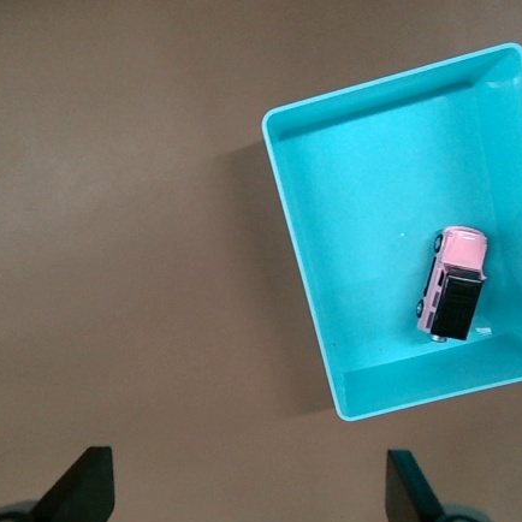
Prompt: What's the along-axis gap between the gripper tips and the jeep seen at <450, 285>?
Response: 32.7 centimeters.

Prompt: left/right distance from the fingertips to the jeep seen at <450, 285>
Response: Right 18.6 centimeters.

